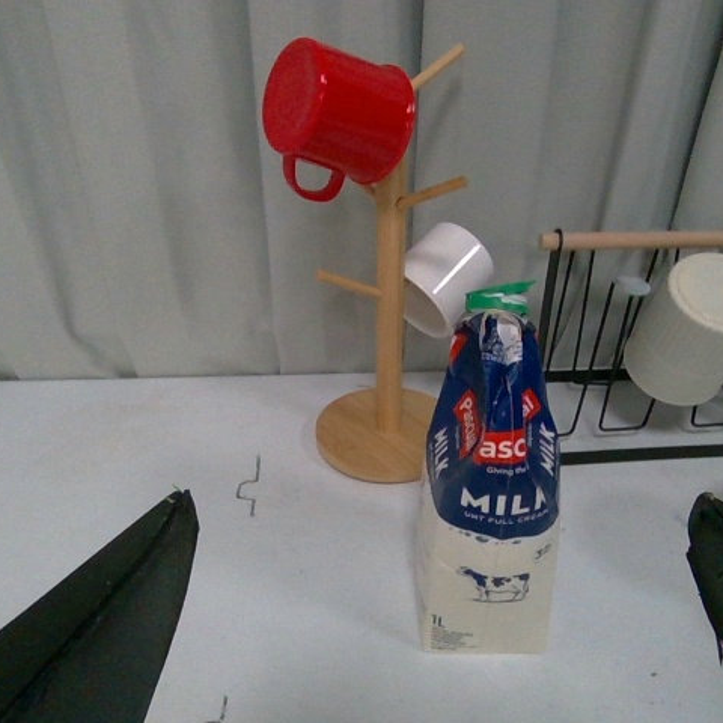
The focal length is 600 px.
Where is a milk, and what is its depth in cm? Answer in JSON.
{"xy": [490, 499], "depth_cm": 27.1}
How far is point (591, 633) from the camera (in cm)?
36.2
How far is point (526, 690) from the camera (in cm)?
33.3
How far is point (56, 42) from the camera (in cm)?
41.2
